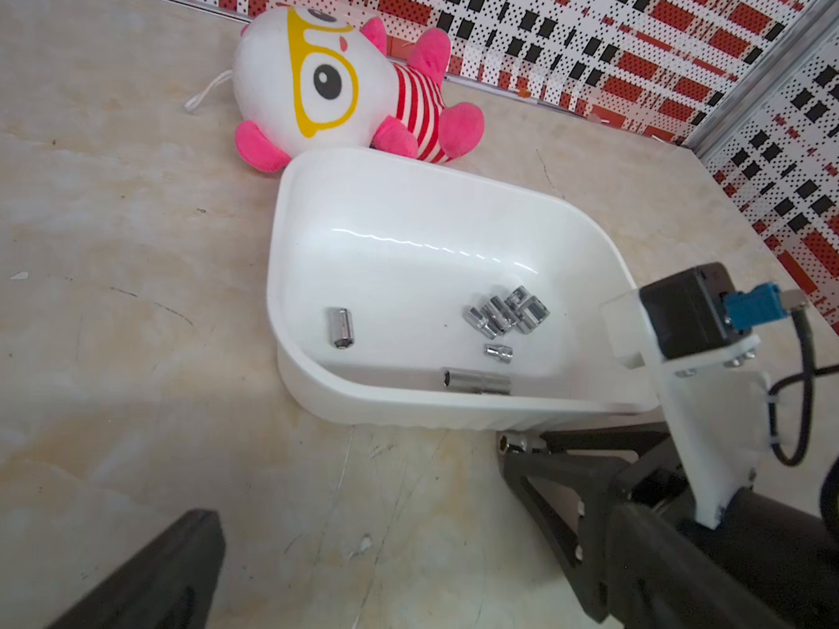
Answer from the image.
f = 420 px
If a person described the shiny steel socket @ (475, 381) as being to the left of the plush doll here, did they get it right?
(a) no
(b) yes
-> a
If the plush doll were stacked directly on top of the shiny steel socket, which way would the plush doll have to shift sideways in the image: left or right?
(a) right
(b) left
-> a
